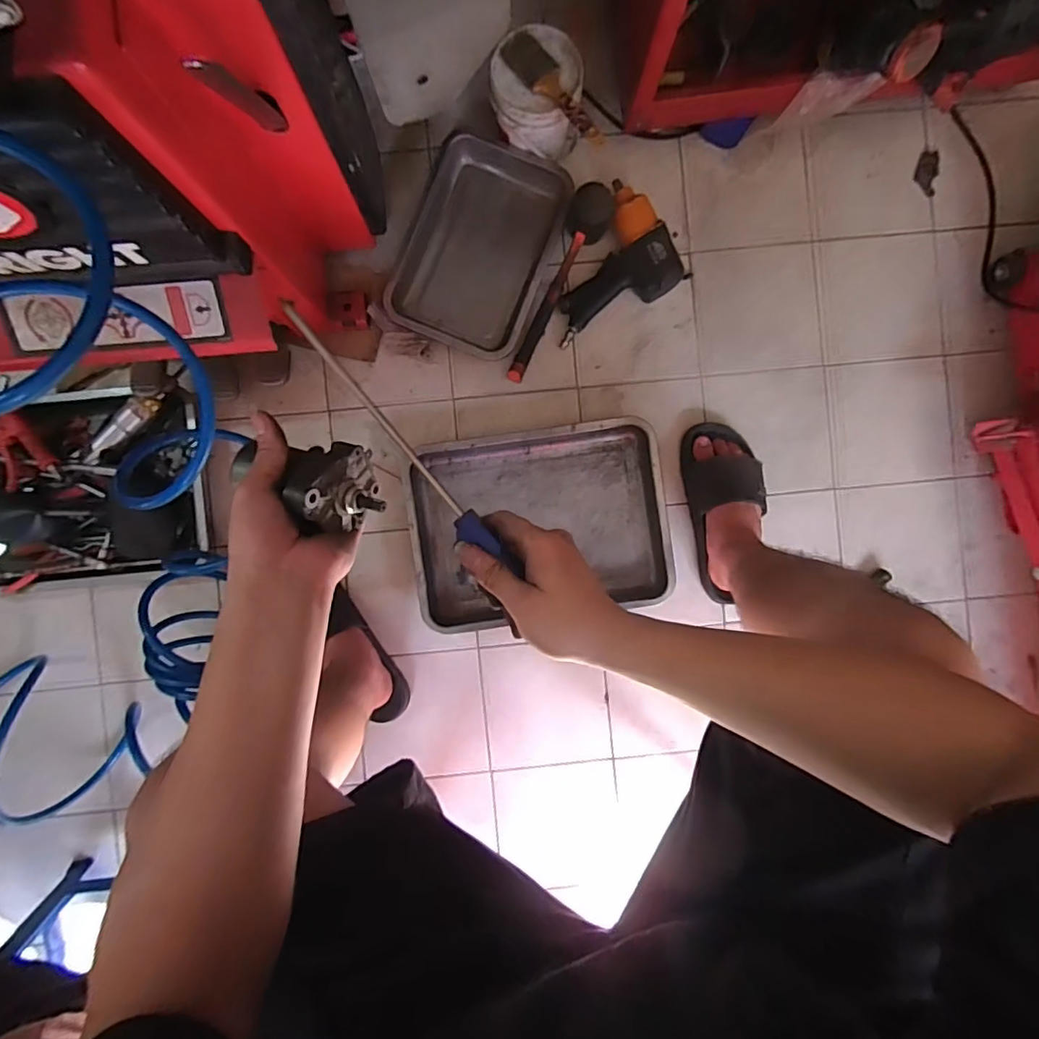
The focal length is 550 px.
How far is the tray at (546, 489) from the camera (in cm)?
85.9
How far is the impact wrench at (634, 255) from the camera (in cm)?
84.7
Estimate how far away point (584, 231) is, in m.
0.793
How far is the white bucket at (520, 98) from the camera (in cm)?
81.1
